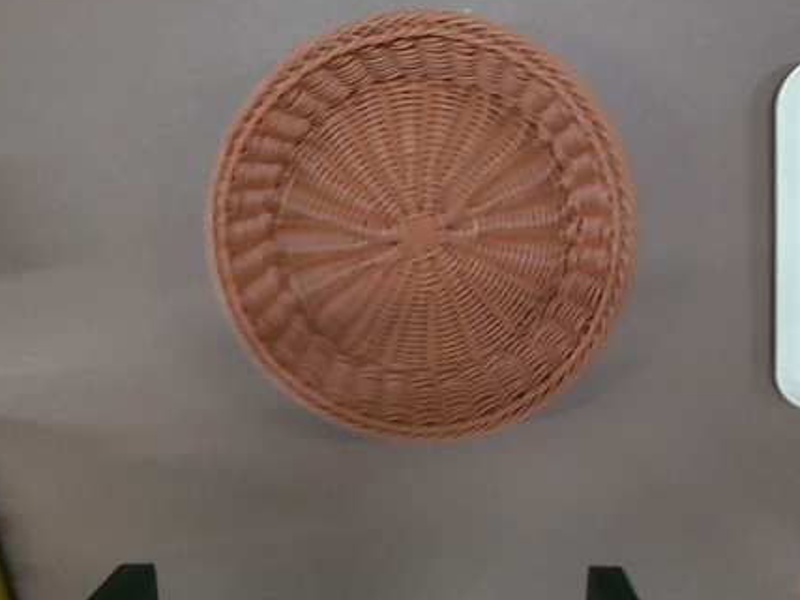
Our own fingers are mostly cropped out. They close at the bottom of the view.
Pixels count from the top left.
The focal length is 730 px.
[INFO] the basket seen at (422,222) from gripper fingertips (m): 0.40
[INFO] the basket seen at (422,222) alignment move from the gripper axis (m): right: 0.01, up: 0.08
